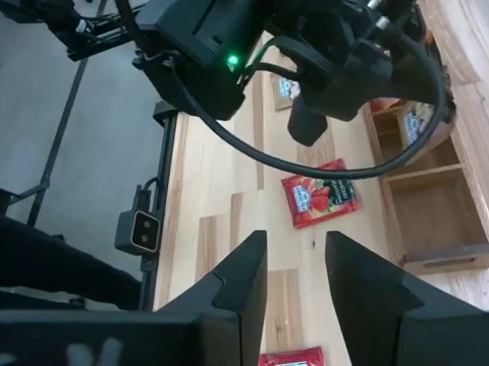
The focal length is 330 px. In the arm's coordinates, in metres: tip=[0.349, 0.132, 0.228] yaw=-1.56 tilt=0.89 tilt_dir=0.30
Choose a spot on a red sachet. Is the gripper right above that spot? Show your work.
Red sachet: at (320, 195)
Where the gripper would land: (360, 316)
Gap right in the image ≈ -0.028 m
Gap up in the image ≈ 0.128 m
Image right, in the arm's axes = (cos(yaw), sin(yaw)) = (cos(-1.56), sin(-1.56)) = (0.011, -1.000)
Image up, in the arm's axes = (-sin(yaw), cos(yaw)) = (1.000, 0.011)
Move = gap right × image right + gap up × image up = -0.028 × (0.011, -1.000) + 0.128 × (1.000, 0.011) = (0.128, 0.029) m
New position = tip + move = (0.349, 0.132) + (0.128, 0.029) = (0.477, 0.161) m
Distance to move = √(0.128² + 0.029²) = 0.131 m
Lined up (within 0.02 m)? 0.131 ≥ 0.02, so no
